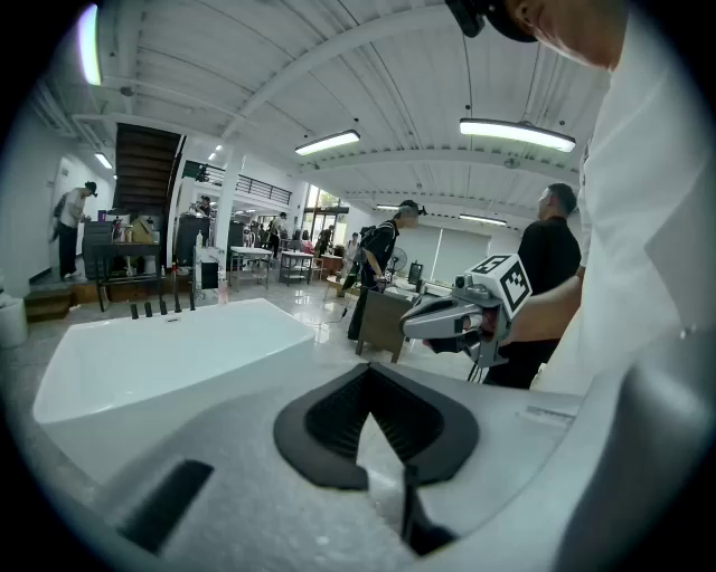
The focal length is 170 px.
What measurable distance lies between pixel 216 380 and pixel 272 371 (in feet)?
1.06

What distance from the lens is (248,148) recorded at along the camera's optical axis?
2387 millimetres

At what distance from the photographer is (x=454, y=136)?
1699 millimetres

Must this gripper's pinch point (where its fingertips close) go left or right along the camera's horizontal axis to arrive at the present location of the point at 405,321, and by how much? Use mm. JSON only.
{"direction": "right", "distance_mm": 50}

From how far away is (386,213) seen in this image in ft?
16.38

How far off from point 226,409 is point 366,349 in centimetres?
172.3

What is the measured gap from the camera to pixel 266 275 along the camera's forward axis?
11.285ft

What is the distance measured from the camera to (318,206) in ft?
17.13

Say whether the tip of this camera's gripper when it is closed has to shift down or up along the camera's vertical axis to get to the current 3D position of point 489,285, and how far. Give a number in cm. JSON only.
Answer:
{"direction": "up", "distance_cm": 5.1}

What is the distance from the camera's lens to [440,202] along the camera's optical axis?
12.795 feet

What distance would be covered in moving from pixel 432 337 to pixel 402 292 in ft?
5.73

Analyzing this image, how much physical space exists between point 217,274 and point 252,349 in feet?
7.90

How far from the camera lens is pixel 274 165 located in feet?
9.96

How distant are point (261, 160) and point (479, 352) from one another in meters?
4.36

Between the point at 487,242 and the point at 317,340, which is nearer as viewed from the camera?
the point at 317,340

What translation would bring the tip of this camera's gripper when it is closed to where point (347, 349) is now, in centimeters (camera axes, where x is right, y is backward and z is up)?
(-18.4, -193.2, -77.0)

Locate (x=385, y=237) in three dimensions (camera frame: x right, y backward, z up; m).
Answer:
(0.235, -1.614, 0.456)

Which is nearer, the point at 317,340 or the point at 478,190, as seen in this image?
the point at 317,340

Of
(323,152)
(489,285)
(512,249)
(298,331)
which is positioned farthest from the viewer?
(512,249)

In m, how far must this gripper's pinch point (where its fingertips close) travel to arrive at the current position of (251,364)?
0.84

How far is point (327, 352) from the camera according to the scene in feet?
6.21

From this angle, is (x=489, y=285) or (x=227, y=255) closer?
(x=489, y=285)

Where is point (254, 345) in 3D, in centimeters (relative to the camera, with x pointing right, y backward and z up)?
(-58.0, -80.1, -33.8)

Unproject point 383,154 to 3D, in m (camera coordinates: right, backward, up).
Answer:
(0.382, -2.542, 2.279)

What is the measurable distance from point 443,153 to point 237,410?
3.56 m

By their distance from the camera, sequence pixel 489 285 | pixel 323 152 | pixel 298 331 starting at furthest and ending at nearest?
pixel 323 152, pixel 298 331, pixel 489 285

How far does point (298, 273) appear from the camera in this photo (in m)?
4.52
